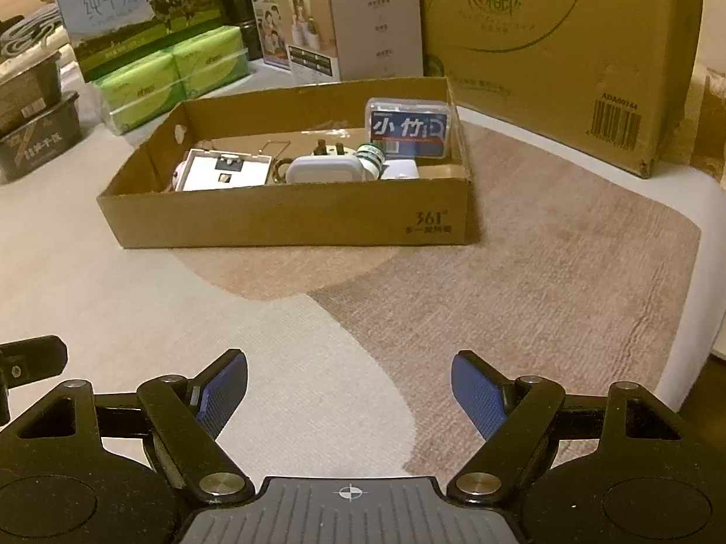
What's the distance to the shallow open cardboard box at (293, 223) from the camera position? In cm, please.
Around 35.0cm.
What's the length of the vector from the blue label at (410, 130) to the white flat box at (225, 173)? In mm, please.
Around 182mm.
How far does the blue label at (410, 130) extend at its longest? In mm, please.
Around 74mm.
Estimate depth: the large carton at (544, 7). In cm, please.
Around 36.4cm.
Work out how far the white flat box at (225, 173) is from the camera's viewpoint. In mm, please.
Around 404mm.
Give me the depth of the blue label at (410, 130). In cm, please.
Around 40.9cm.
